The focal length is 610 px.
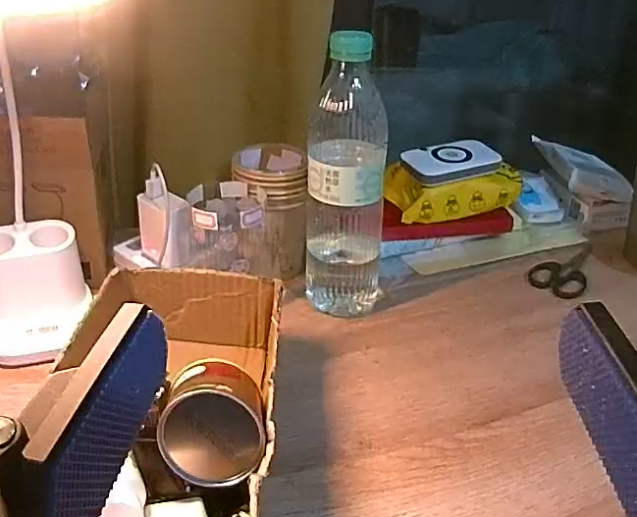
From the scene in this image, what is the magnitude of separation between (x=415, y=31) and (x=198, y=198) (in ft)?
1.333

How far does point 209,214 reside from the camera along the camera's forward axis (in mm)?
458

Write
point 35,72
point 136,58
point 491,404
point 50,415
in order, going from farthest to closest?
point 136,58, point 35,72, point 491,404, point 50,415

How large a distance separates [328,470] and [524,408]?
0.502 feet

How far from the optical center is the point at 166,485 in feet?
1.039

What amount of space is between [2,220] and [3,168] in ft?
0.169

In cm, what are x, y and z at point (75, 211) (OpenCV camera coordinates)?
(-20.8, -3.4, 48.9)

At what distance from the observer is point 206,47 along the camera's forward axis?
546 millimetres

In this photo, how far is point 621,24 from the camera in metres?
0.949

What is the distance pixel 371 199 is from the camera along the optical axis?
18.39 inches

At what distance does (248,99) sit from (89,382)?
537mm

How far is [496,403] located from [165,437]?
0.809 ft

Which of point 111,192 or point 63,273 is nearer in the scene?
point 63,273

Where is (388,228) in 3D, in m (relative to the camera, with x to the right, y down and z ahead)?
(0.068, -0.029, 0.589)

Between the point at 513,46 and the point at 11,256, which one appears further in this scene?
the point at 513,46

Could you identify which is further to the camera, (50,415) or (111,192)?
(111,192)

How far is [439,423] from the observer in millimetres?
415

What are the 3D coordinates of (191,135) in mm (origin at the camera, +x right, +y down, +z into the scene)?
(-128, -120, 591)

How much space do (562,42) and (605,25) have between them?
13.2 cm

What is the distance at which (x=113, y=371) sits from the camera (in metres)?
0.099

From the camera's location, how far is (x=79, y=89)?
47.1cm

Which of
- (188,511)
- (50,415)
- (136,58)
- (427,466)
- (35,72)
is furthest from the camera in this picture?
(136,58)

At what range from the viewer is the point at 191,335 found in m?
0.469
